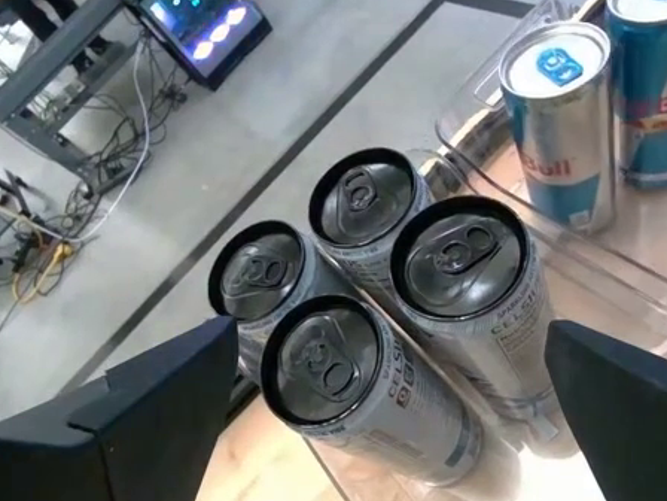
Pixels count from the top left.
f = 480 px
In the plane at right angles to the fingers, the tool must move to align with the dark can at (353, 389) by 1 cm left and 5 cm down.
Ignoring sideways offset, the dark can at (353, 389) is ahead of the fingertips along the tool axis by 6 cm.
